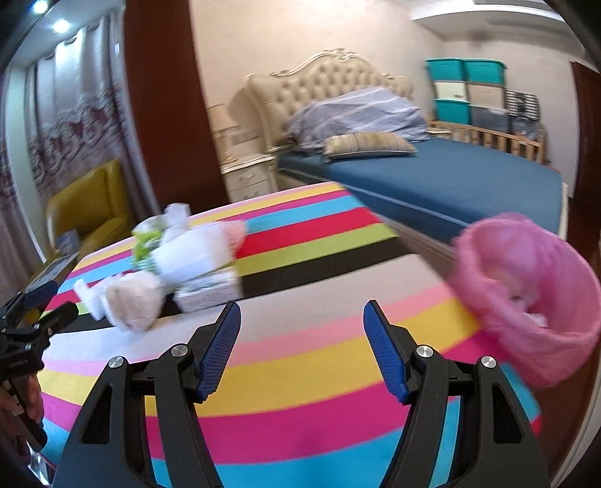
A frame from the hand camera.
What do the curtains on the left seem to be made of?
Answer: Patterned fabric
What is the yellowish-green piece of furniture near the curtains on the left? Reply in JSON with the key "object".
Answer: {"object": "armchair"}
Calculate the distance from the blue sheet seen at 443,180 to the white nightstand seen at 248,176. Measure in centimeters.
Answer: Taking depth into account, the blue sheet seen at 443,180 and the white nightstand seen at 248,176 are 129.8 cm apart.
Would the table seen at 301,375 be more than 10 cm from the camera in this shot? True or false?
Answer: true
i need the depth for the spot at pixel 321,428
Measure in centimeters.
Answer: Seen from the camera, the spot at pixel 321,428 lies at a depth of 12.6 cm.
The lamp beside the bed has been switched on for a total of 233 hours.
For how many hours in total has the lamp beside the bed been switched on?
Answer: 233 hours
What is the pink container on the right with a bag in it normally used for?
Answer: It is normally used for collecting trash.
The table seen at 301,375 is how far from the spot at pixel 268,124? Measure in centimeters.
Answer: The actual distance between the spot at pixel 268,124 and the table seen at 301,375 is close to 200.2 cm.
